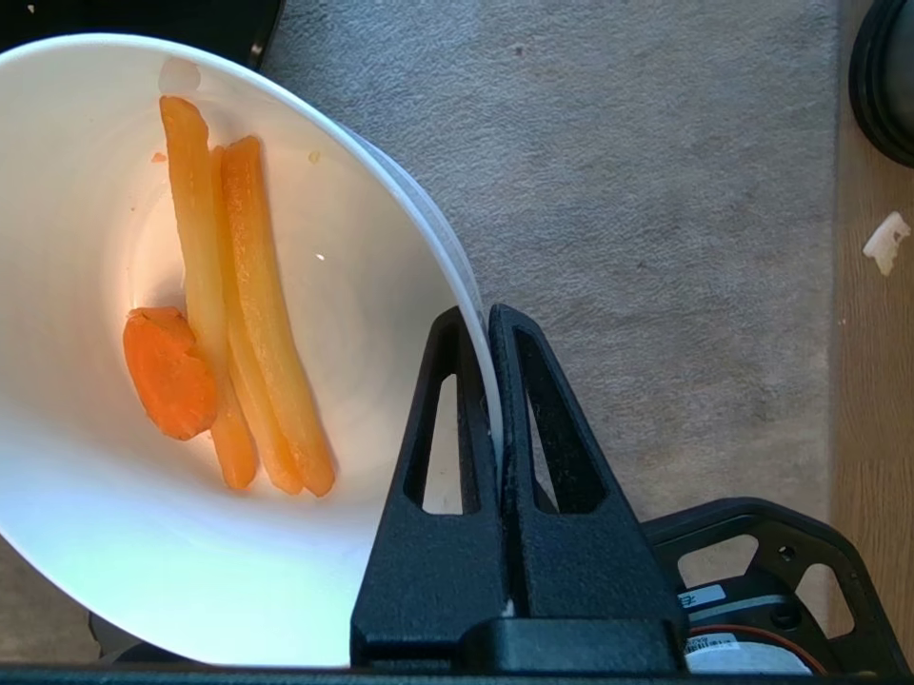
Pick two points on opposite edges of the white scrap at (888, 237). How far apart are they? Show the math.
Real size ≈ 5.8 cm
Edges: (876, 262), (900, 214)
Apparent size = √((900 - 876)² + (262 - 214)²) = 54 px
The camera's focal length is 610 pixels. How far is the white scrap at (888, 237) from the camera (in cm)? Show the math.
Distance from the camera = focal length · real size / apparent size = 610 · 5.8 / 54 = 65.5 cm
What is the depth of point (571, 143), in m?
0.687
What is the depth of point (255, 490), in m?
0.150
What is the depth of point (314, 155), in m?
0.127
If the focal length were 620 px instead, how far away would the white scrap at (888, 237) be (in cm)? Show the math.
Distance from the camera = focal length · real size / apparent size = 620 · 5.8 / 54 = 66.6 cm
